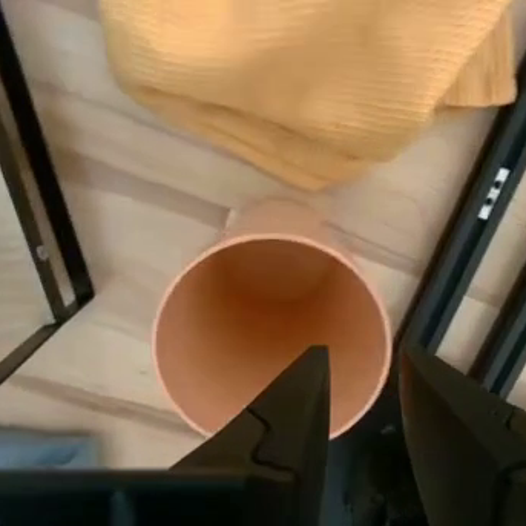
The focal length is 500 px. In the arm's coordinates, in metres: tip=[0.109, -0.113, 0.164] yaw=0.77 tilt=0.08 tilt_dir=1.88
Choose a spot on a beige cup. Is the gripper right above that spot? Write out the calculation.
Beige cup: pixel (272, 296)
Spot straight below the gripper: (332, 223)
Offset right in the picture ≈ -0.034 m
Offset up in the picture ≈ -0.038 m
Picture right, in the arm's axes = (cos(yaw), sin(yaw)) = (cos(0.77), sin(0.77)) = (0.718, 0.696)
Picture up, in the arm's axes = (-sin(yaw), cos(yaw)) = (-0.696, 0.718)
Move = offset right × picture right + offset up × picture up = -0.034 × (0.718, 0.696) + (-0.038) × (-0.696, 0.718) = (0.002, -0.051) m
Goal = tip + move = (0.109, -0.113) + (0.002, -0.051) = (0.111, -0.164) m
Distance to move = √(0.002² + (-0.051)²) = 0.051 m
Lined up (within 0.02 m)? 0.051 ≥ 0.02, so no
